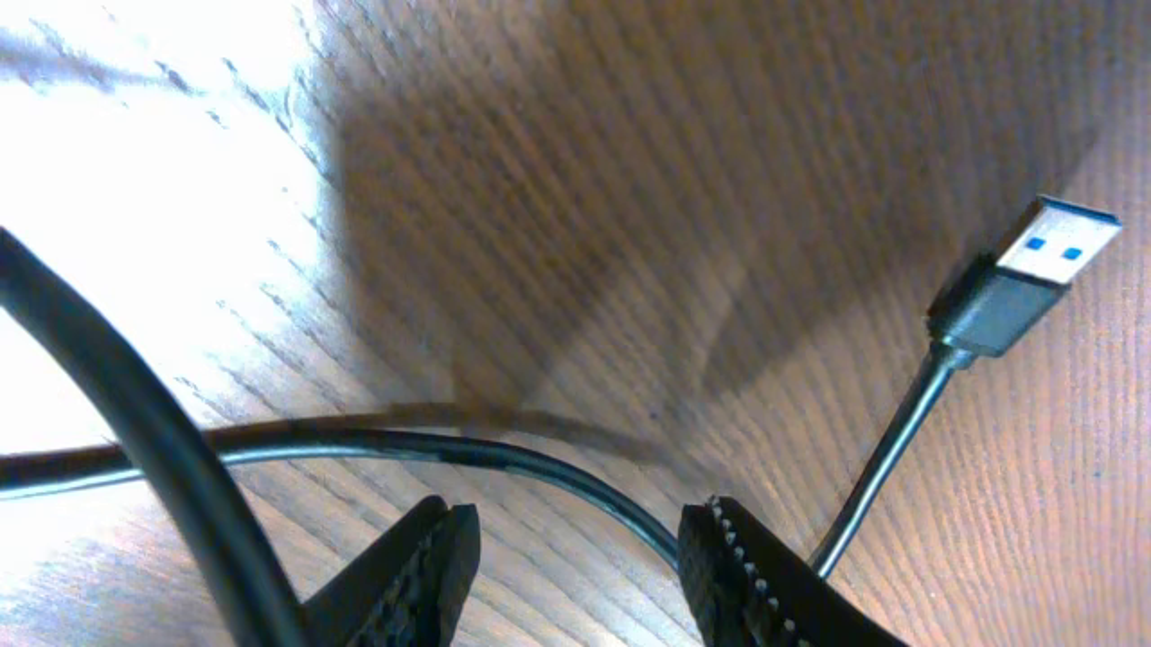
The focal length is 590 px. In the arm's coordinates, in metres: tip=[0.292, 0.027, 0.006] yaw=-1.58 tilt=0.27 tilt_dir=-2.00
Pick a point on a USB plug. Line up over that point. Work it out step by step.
USB plug: pixel (1031, 272)
Going straight down, the gripper lands at: (552, 453)
Offset right in the picture ≈ 0.090 m
Offset up in the picture ≈ 0.031 m
Picture right, in the arm's axes = (cos(yaw), sin(yaw)) = (cos(-1.58), sin(-1.58)) = (-0.009, -1.000)
Picture up, in the arm's axes = (-sin(yaw), cos(yaw)) = (1.000, -0.009)
Move = offset right × picture right + offset up × picture up = 0.090 × (-0.009, -1.000) + 0.031 × (1.000, -0.009) = (0.030, -0.090) m
Goal = tip + move = (0.292, 0.027) + (0.030, -0.090) = (0.322, -0.063) m
Distance to move = √(0.030² + (-0.090)²) = 0.095 m
Lined up already (within 0.02 m)? 0.095 ≥ 0.02, so no
